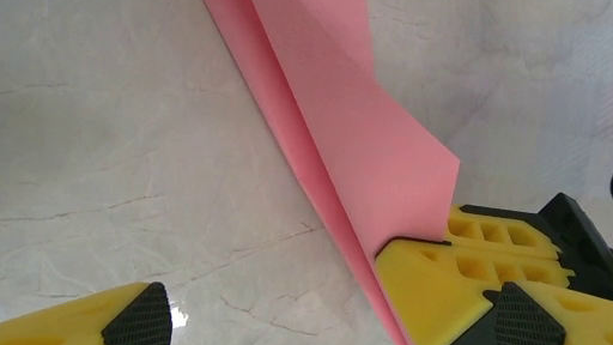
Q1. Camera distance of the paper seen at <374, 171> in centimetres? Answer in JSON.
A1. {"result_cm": 15.1}

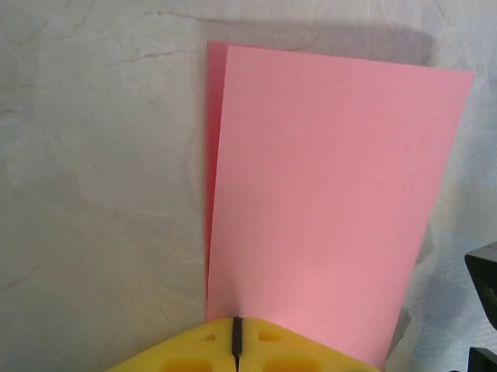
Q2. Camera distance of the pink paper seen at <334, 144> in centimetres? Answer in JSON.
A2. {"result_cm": 9.2}

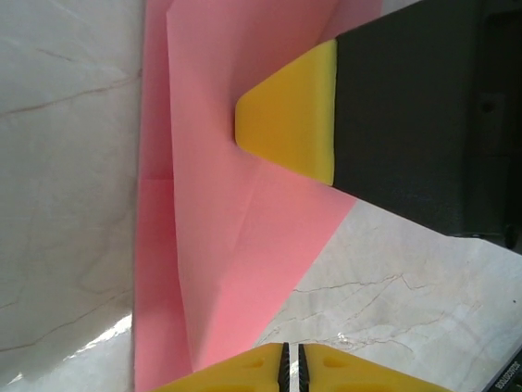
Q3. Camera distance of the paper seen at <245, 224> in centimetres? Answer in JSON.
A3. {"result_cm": 12.6}

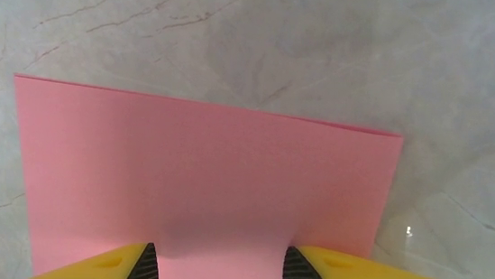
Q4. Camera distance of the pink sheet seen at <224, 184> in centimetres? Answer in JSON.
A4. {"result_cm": 8.8}

